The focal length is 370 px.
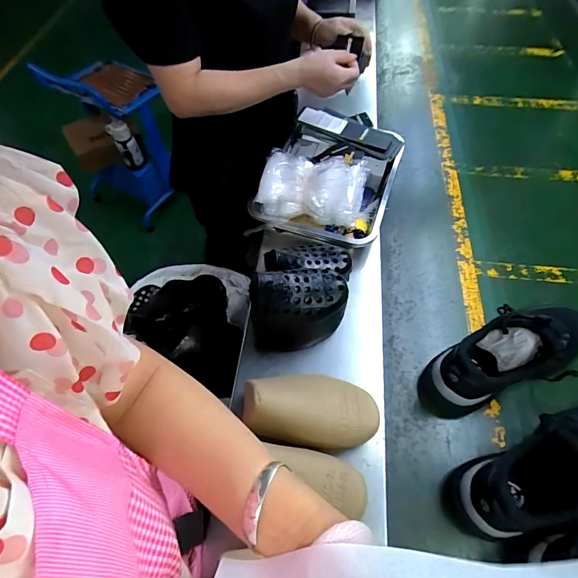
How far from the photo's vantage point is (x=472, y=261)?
72.8 cm

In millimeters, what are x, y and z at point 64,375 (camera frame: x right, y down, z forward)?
(-123, 47, 200)

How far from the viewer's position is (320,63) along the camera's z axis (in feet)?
2.023

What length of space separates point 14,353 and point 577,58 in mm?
1602

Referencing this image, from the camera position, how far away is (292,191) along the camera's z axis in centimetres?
69.0

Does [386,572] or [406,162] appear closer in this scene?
[386,572]

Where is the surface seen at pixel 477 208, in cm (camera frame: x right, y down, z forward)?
(40.6, -17.4, 78.9)

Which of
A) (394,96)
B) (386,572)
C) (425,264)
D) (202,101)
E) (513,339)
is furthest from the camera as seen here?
(394,96)

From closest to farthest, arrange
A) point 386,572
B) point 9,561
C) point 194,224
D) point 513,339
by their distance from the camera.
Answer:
1. point 9,561
2. point 386,572
3. point 513,339
4. point 194,224

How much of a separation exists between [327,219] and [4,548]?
0.633m

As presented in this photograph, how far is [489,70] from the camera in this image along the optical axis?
111.2 cm

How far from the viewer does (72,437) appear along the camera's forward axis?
0.637 ft

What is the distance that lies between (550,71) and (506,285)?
2.965 feet

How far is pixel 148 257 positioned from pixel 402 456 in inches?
56.08

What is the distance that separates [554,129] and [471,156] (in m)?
0.280

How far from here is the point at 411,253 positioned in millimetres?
742

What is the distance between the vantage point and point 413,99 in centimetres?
107.0

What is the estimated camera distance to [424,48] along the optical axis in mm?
1073

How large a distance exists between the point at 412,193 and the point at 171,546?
0.795 m

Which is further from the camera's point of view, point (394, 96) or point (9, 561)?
point (394, 96)

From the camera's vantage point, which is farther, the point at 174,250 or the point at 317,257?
the point at 174,250

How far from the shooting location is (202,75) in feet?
1.959

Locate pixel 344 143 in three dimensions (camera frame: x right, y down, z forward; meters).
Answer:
(0.122, -0.317, 0.796)
